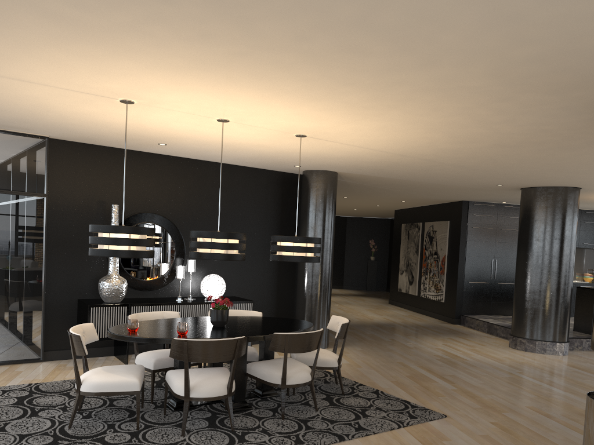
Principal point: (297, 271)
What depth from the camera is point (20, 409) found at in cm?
453

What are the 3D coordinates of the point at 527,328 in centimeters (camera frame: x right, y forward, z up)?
(383, 853, -95)

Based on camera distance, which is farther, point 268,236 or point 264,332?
point 268,236

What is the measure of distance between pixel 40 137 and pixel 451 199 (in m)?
8.16

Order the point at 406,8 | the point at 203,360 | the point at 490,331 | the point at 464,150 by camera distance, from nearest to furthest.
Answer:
the point at 406,8
the point at 203,360
the point at 464,150
the point at 490,331

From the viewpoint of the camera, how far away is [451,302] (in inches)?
452

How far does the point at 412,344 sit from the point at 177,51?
6.69m

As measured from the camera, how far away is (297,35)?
279 centimetres

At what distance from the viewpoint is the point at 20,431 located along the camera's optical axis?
13.2 feet

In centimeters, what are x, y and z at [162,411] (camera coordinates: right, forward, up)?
(-123, 466, -128)

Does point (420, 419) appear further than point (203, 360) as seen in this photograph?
Yes

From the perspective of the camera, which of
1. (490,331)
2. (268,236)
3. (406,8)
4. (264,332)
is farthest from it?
(490,331)

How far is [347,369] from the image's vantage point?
665 cm

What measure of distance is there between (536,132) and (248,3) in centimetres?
335

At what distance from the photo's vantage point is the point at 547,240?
328 inches

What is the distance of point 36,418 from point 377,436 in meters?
2.89

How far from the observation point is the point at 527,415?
5121 millimetres

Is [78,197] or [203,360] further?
[78,197]

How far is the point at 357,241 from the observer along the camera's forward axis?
19192 millimetres

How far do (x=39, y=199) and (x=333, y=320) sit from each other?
3.81 metres

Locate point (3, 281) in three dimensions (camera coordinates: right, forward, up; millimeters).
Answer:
(-3445, 6016, -122)

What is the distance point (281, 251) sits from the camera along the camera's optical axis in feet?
17.0

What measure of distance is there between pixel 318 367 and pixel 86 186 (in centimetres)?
372
